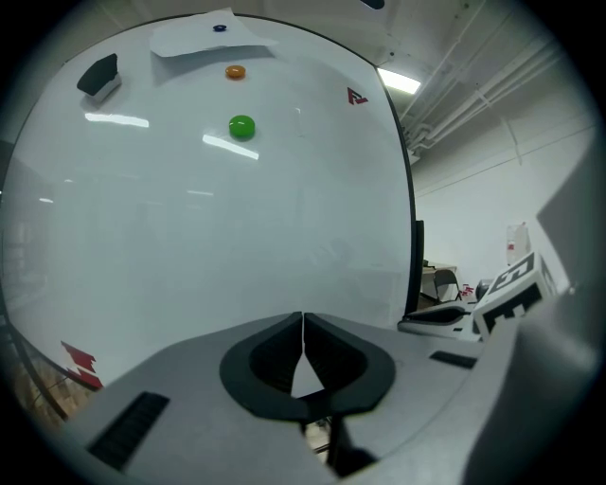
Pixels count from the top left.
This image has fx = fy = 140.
What distance is the point at x=172, y=244 from the camera at? Answer in a sentence.
It's 11.2 centimetres away.
depth of the point at x=346, y=228
Tell me briefly.
Around 19.3 centimetres.
Checking: how far is the point at x=395, y=170 from my camera right now? Answer in a sentence.
I'd estimate 24.7 centimetres.
How far does the point at x=172, y=244 sit from the point at x=395, y=170? Answer in a sentence.
I get 37.7 centimetres.
How far is the point at x=340, y=188 from me, looking through this camera? Tell me briefly.
18.9 centimetres from the camera.
